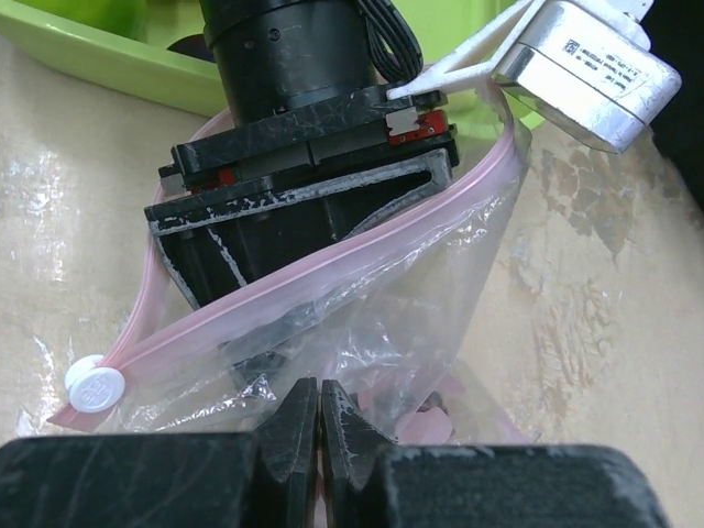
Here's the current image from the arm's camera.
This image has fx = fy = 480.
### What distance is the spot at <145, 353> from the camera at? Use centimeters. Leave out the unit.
14.1

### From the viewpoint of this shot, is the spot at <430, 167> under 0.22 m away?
yep

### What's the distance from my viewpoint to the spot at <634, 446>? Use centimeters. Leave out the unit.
31.9

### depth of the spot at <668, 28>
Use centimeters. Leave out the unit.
33.5

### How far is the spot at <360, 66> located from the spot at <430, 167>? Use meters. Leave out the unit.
0.047

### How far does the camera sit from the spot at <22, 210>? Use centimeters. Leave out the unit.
26.0

